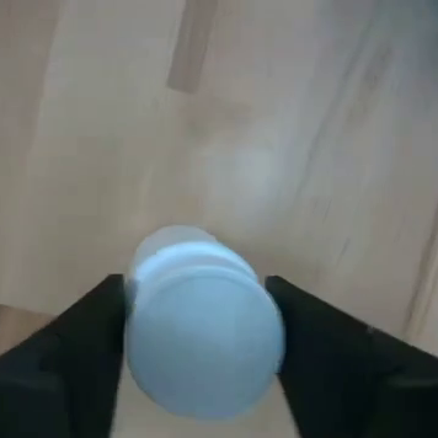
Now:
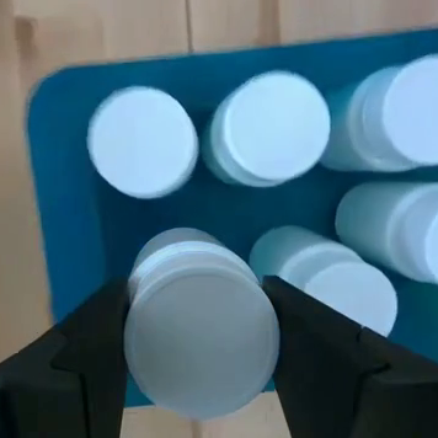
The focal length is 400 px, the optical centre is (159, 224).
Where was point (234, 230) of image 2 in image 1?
out of view
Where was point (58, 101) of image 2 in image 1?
out of view
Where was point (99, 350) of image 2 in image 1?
on the gripper
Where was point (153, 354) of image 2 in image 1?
moved
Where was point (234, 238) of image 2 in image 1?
out of view
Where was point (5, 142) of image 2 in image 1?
out of view
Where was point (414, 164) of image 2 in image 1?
out of view
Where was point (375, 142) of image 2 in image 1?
out of view
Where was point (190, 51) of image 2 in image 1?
out of view
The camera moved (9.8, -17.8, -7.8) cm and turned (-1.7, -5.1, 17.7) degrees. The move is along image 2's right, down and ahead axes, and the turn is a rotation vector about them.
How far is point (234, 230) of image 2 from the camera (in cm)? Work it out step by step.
Same point in image 1: out of view, so can't triangulate
Depth: about 21.0 cm
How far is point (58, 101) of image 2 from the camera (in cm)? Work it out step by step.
Same point in image 1: out of view, so can't triangulate
Depth: about 14.1 cm
